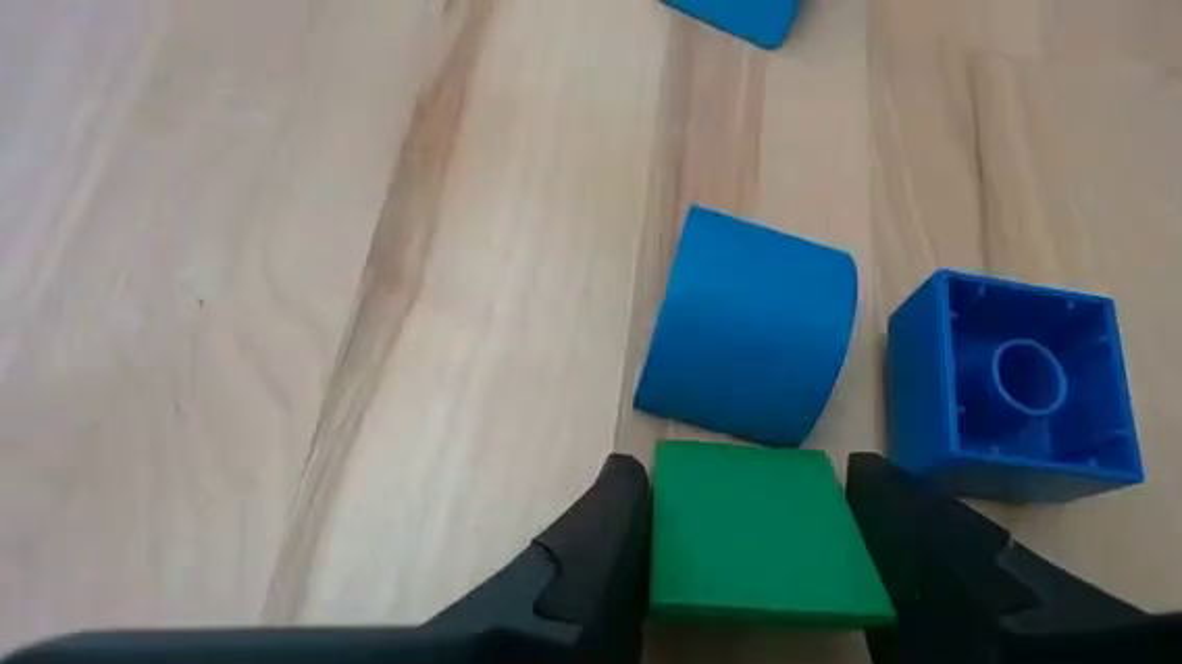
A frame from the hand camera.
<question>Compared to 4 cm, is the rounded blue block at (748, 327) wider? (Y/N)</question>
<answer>N</answer>
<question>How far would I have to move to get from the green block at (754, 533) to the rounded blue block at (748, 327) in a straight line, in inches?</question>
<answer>The green block at (754, 533) and the rounded blue block at (748, 327) are 1.2 in apart.</answer>
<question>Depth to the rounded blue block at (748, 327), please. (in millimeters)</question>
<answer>In camera coordinates, the rounded blue block at (748, 327) has a depth of 101 mm.</answer>
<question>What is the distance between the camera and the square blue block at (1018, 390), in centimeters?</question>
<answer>The z-distance from the camera to the square blue block at (1018, 390) is 10.5 cm.</answer>
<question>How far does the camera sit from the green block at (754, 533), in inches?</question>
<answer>The green block at (754, 533) has a depth from the camera of 3.5 in.</answer>
